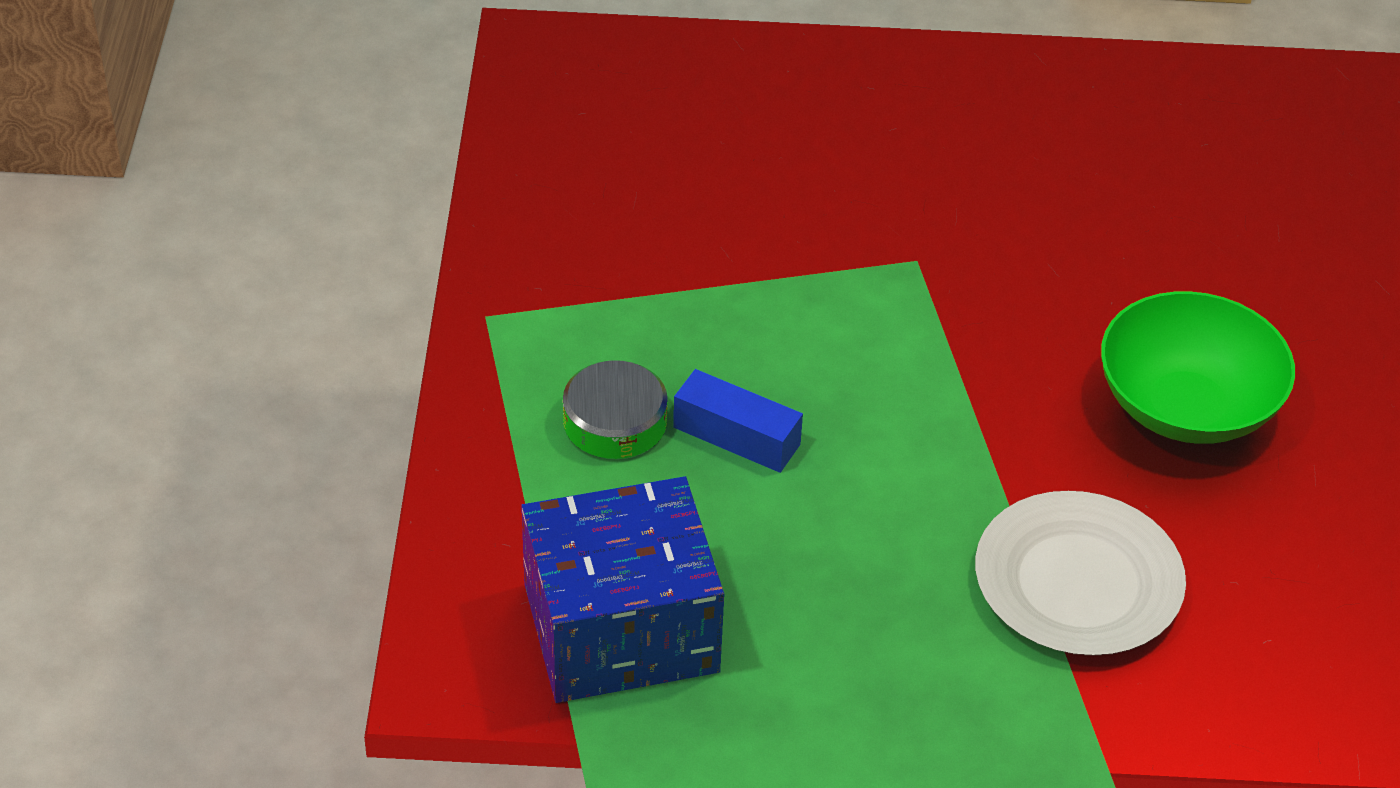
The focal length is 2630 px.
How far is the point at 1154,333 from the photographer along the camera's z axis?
87.25 inches

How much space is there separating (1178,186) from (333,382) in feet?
3.963

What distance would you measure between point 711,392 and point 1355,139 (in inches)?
27.59

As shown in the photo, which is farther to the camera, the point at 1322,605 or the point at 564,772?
the point at 564,772

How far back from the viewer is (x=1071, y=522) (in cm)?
208.9

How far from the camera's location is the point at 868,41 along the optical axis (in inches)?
98.49

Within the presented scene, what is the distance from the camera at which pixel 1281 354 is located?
2.173 metres

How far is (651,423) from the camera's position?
2.117 metres

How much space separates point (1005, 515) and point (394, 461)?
1.186 metres

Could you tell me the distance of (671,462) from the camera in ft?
6.996

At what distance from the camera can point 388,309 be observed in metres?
3.275

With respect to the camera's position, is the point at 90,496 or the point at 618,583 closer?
the point at 618,583

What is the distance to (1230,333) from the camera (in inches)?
87.06

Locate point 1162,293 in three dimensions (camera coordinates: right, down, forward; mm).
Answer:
(388, -84, 2207)

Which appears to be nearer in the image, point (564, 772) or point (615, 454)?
point (615, 454)

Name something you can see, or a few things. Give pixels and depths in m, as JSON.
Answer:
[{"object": "box", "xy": [622, 588], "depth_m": 1.919}, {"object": "bowl", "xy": [1196, 366], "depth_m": 2.215}]

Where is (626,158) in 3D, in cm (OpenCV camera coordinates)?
(-6.6, -21.3, 238.1)
